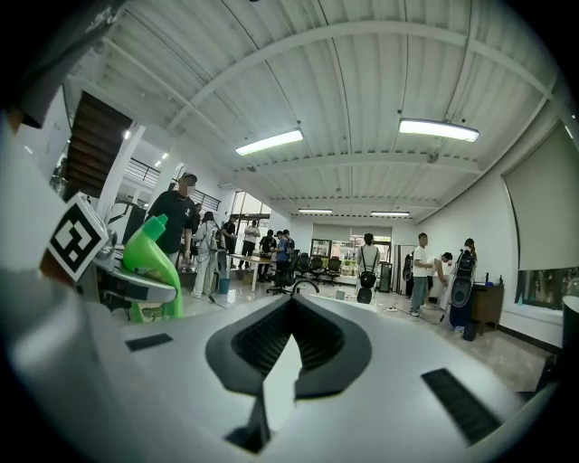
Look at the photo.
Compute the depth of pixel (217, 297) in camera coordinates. 228 centimeters
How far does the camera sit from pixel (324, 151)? 234 centimeters
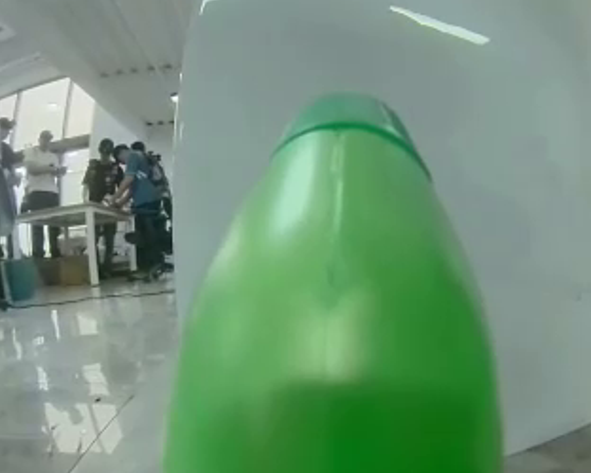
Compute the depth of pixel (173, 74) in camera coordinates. 419 centimeters
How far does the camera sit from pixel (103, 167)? 337 centimeters
